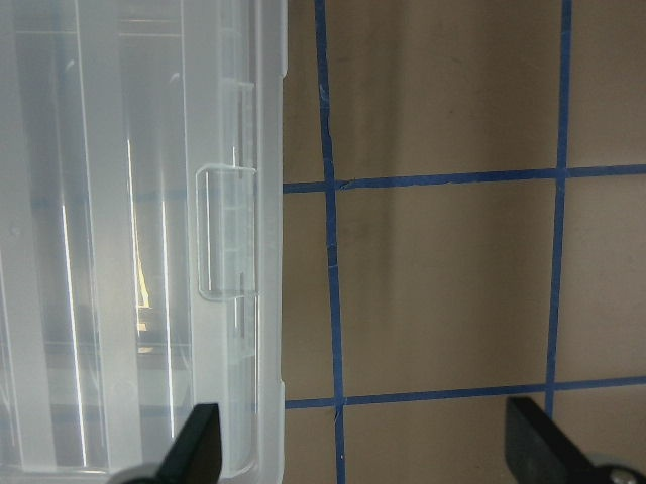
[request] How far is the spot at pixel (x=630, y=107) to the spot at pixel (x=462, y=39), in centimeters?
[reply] 18.5 cm
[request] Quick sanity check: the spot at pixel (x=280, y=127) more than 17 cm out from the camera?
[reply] yes
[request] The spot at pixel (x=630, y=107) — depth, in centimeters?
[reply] 47.0 cm
